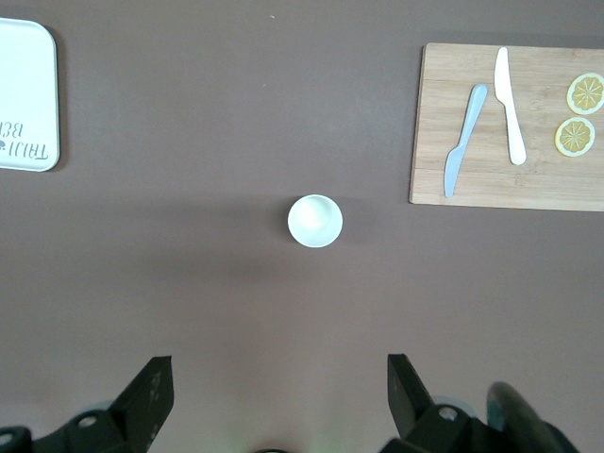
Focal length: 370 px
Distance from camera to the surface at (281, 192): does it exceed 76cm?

No.

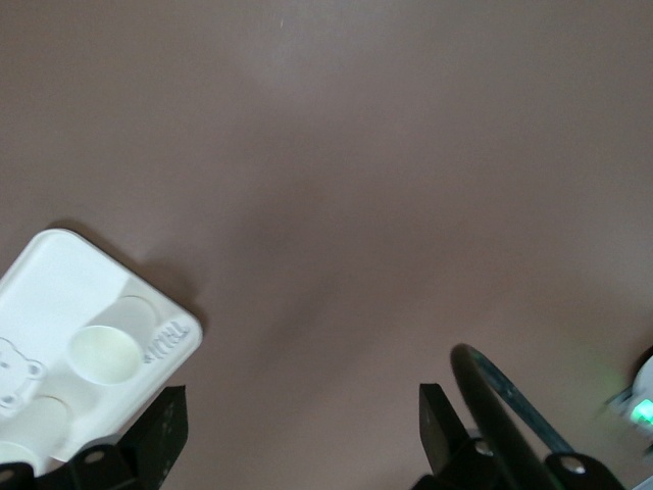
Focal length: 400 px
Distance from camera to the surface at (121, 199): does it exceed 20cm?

Yes.

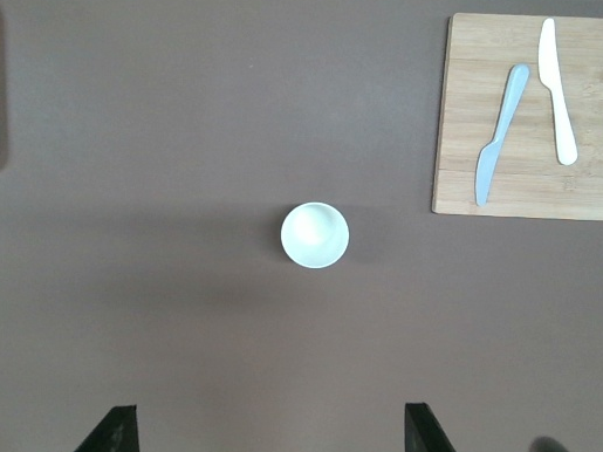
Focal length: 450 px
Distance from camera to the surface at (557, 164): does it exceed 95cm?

No.

